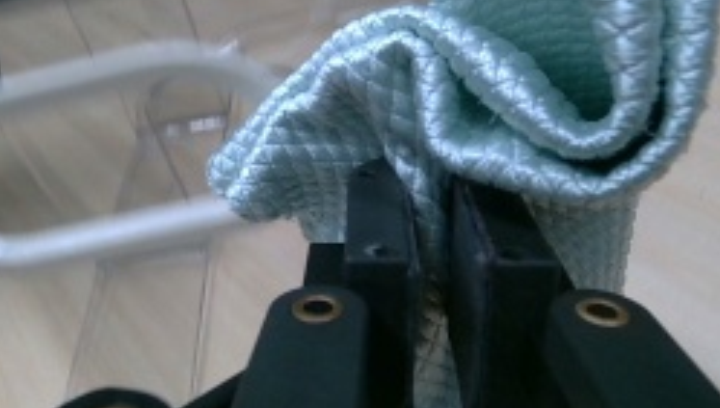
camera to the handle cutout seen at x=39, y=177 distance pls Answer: Approximately 31.0 centimetres
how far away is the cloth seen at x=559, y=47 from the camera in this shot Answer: Approximately 8.0 centimetres
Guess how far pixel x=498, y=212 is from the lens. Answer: Approximately 8.2 centimetres
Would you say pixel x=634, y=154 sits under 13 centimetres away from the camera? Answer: Yes
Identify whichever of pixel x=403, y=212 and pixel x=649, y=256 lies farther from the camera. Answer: Pixel x=649, y=256
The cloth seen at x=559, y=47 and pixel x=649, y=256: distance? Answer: Approximately 15.4 centimetres
